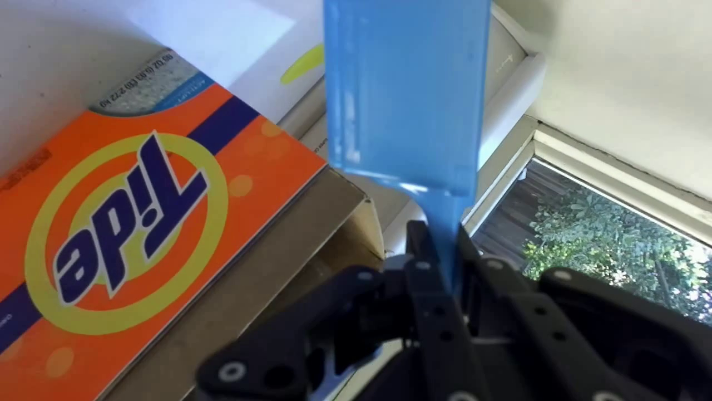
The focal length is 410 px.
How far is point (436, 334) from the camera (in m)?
0.088
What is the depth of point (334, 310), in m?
0.103
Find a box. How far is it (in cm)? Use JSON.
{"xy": [151, 223], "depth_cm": 25.2}
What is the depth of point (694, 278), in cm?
289.9
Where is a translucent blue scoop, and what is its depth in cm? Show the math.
Location: (406, 95)
Opposite edges: (328, 148), (480, 148)
Apparent size = 480 - 328 = 152 px
Real size: about 5.4 cm
Depth = focal length * real size / apparent size = 410 * 5.4 / 152 = 14.6 cm
